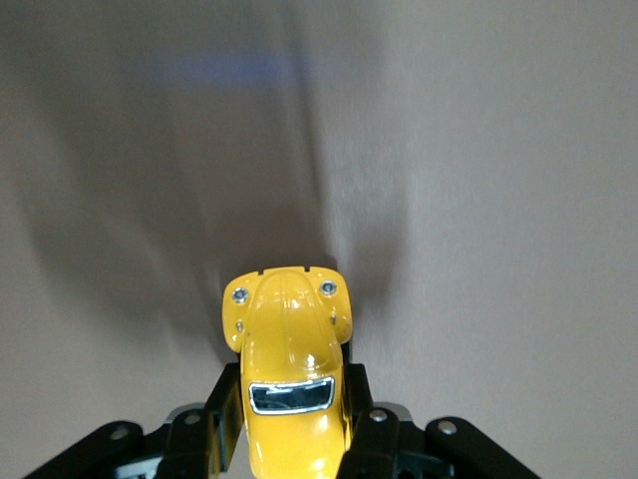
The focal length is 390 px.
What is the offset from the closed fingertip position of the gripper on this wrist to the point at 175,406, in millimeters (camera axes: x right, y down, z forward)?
(-52, 11, 1)

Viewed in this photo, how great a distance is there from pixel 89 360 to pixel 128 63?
0.377ft

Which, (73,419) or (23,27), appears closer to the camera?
(23,27)

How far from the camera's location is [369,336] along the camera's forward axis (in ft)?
0.52

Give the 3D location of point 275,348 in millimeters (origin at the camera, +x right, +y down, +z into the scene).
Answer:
(-16, 37, 131)

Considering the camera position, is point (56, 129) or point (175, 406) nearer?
point (56, 129)

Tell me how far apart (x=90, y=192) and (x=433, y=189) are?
0.399 feet

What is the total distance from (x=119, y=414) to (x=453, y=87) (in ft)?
0.61

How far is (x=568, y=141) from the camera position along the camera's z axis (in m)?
0.14

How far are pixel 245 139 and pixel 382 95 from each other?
0.159ft

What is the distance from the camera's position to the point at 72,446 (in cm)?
10.2

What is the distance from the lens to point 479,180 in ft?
0.46

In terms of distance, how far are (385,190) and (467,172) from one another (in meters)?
0.03

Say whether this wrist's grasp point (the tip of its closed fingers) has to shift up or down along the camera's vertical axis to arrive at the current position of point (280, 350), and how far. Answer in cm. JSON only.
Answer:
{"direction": "up", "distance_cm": 2.3}

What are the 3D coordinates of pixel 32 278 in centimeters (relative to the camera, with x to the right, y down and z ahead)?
(-10.8, 1.4, 14.2)

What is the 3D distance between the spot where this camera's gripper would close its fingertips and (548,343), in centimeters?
11.1

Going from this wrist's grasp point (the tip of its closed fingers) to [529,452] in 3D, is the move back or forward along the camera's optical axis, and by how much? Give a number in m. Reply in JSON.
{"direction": "forward", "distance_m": 0.024}

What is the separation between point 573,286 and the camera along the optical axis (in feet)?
0.52

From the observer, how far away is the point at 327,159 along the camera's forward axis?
135 mm

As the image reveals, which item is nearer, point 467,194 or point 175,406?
point 467,194

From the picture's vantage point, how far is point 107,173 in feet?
0.43

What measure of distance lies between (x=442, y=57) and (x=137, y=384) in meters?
0.17

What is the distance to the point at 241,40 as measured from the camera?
0.12 m

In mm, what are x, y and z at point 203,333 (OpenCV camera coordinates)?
(-47, 37, 154)

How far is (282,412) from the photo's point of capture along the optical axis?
0.427 feet
